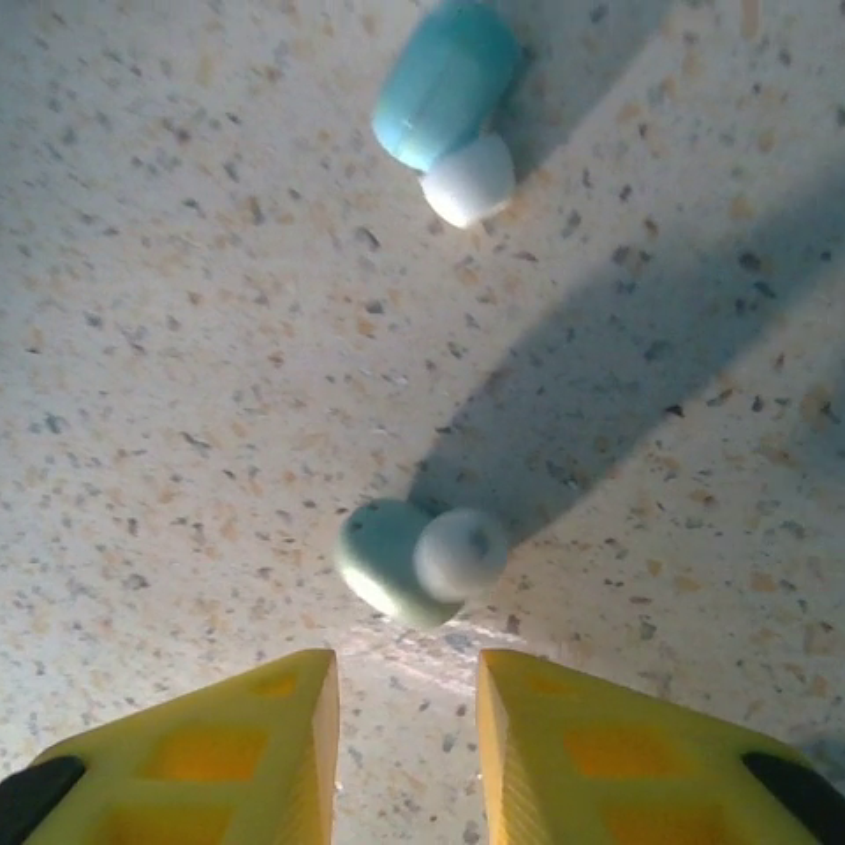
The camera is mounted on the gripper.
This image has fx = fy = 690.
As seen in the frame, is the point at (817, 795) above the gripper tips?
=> no
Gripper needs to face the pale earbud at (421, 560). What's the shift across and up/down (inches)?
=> 0.1 in to the right / 0.5 in up
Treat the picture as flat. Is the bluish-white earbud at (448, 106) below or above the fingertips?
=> above
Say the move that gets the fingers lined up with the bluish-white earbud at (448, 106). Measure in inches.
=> 0.2 in to the right / 2.8 in up
